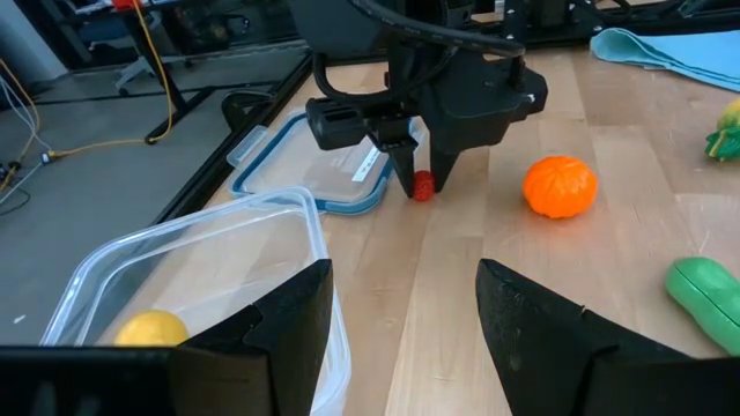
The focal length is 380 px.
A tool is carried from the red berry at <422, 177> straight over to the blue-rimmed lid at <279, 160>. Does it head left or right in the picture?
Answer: left
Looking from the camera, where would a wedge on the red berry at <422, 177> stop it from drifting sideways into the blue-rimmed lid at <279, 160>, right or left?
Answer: left
